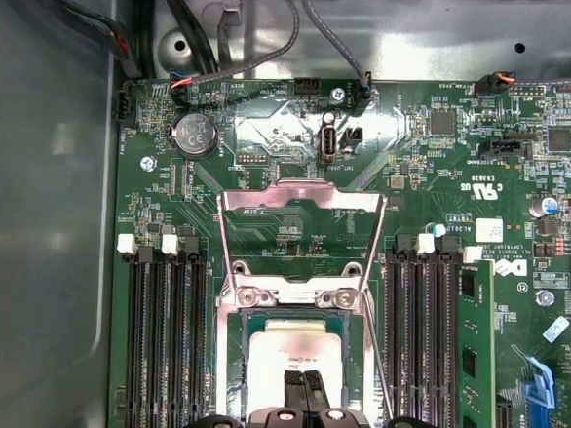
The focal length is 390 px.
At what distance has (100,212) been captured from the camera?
7.16 inches

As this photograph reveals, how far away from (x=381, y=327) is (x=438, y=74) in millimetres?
137

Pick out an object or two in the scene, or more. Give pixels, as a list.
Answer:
- cpu cover (300, 191)

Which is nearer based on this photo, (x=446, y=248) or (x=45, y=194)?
(x=45, y=194)

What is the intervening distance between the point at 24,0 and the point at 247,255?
13.0cm

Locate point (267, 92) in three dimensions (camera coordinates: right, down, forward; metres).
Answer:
(-0.009, -0.061, 0.195)

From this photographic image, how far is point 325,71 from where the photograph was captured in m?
0.21

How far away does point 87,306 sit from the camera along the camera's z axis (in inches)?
6.70

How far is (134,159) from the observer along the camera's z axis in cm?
19.2

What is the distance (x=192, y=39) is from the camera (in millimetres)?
209

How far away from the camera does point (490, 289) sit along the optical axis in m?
0.15

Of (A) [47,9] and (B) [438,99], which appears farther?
(B) [438,99]

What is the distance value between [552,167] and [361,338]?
0.415 ft

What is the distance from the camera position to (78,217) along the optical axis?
16.3cm

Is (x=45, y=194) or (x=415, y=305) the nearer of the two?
(x=45, y=194)

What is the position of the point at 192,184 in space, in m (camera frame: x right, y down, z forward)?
(-0.046, -0.015, 0.191)

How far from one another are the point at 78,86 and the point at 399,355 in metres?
0.19

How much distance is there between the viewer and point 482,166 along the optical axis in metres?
0.19
